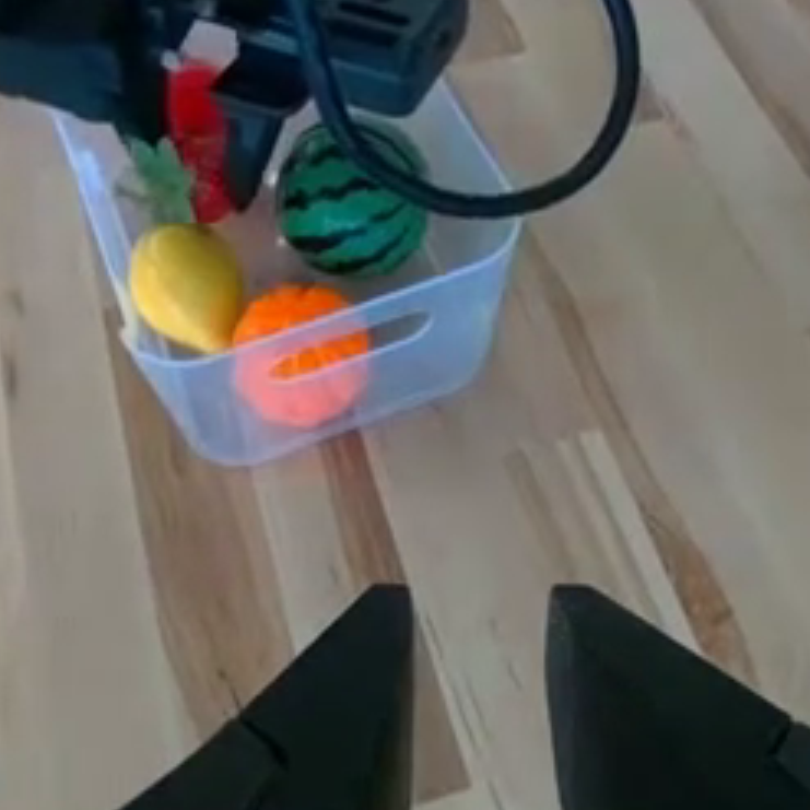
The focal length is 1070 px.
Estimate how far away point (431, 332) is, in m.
0.369
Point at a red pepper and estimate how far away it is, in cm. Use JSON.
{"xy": [191, 106], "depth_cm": 33.5}
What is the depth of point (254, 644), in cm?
36.9
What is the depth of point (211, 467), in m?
0.406
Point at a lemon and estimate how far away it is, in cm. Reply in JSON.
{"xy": [185, 270], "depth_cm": 38.7}
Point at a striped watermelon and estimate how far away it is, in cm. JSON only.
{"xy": [345, 221], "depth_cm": 40.3}
